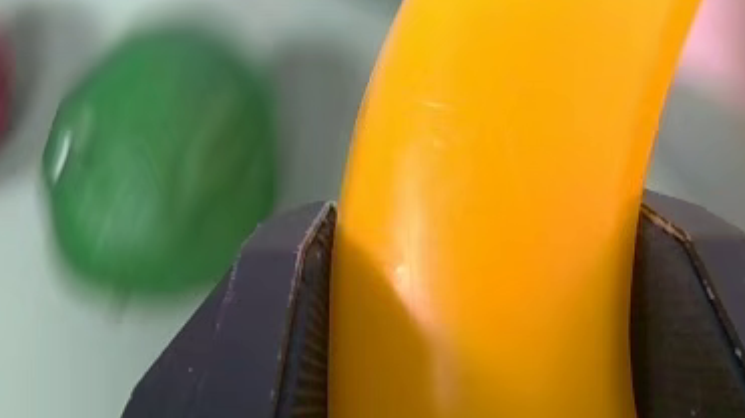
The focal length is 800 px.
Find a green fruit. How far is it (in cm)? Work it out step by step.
Pixel: (157, 163)
Opposite edges: (159, 31), (159, 294)
Apparent size = 294 - 31 = 263 px
Actual size ≈ 6.3 cm
Distance from the camera = focal length * actual size / apparent size = 800 * 6.3 / 263 = 19.2 cm
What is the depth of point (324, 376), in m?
0.080
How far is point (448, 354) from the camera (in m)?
0.077
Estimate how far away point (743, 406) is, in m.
0.061
